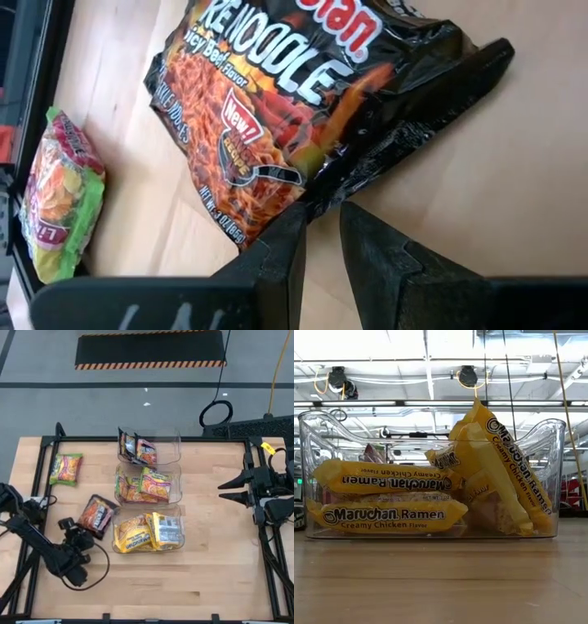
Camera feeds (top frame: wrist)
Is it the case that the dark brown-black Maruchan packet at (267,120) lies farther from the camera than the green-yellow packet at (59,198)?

nope

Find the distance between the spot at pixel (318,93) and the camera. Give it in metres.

0.097 m

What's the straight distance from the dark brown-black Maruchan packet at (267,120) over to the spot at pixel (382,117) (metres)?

0.040 m

